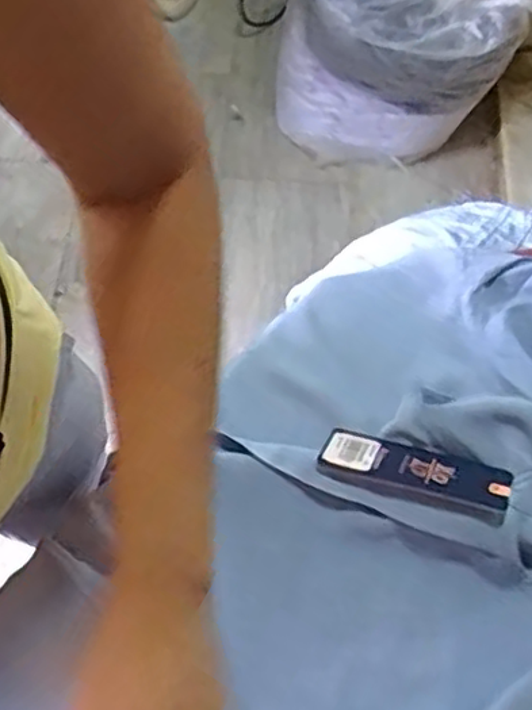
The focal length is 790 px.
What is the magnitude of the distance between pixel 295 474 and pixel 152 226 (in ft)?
0.764

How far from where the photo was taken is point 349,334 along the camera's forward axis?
63.1 cm

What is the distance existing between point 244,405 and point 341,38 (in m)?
1.093

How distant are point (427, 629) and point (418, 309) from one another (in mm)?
238

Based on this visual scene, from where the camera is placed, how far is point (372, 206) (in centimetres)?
166.6

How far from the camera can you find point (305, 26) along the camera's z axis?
159.4 centimetres

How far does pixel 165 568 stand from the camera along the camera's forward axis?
39.9 centimetres

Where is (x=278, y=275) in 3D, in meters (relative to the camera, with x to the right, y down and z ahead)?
(0.022, -0.166, 1.625)

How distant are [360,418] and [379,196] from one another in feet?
3.852

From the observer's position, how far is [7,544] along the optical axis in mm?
1334

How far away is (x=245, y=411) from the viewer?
0.626 meters

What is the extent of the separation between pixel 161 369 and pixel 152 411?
0.023m

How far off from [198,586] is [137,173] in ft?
0.687

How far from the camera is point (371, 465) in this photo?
543 mm

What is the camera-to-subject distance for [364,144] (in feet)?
5.547

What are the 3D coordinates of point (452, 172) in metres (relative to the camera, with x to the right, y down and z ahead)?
(0.406, -0.405, 1.768)

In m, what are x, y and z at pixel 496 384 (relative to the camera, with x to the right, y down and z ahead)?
(0.163, 0.020, 0.593)

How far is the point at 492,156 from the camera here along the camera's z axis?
172.6cm
